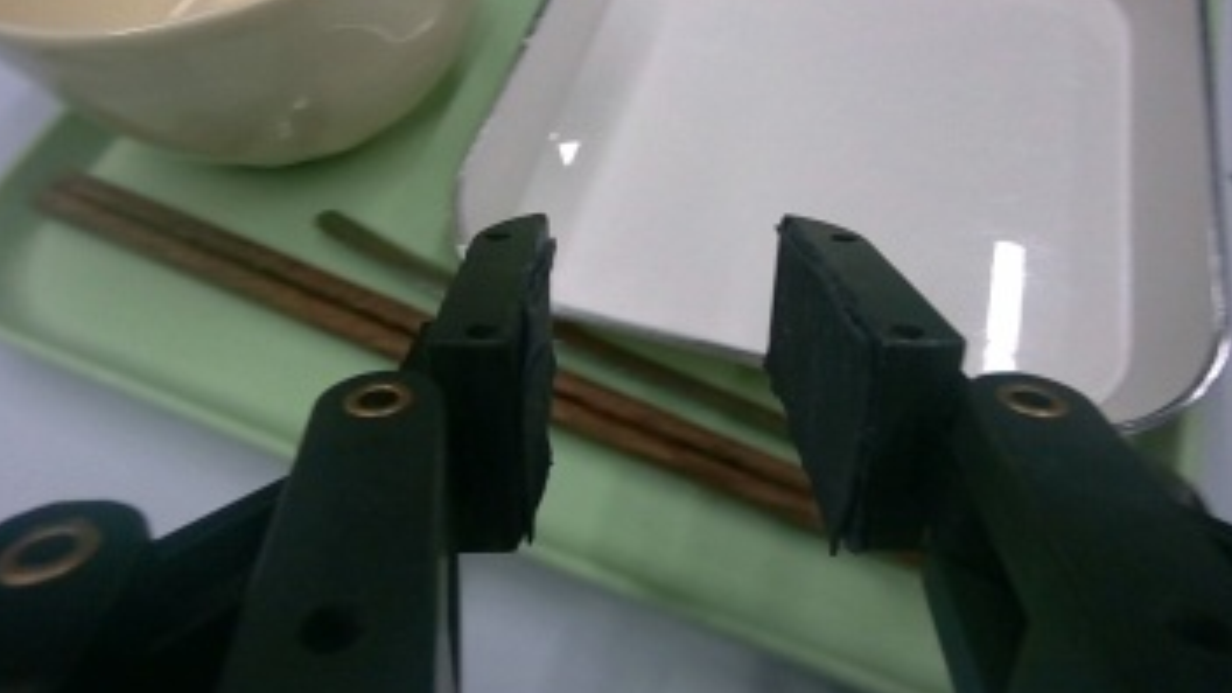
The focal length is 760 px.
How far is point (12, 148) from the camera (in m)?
0.213
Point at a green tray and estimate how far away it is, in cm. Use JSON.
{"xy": [71, 299], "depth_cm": 18.4}
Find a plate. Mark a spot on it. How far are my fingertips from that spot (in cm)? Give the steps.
Where the fingertips would meet: at (649, 282), depth ≈ 10.8 cm
Plate: at (901, 64), depth ≈ 20.1 cm
Forward = object depth − fingertip depth = 20.1 − 10.8 = 9.3 cm
Right of the fingertips ≈ 7.1 cm
Down from the fingertips ≈ -6.2 cm
Total distance = √(forward² + right² + down²) = √(9.3² + 7.1² + (-6.2)²) = 13.2 cm
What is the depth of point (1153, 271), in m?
0.164
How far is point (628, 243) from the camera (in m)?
0.179
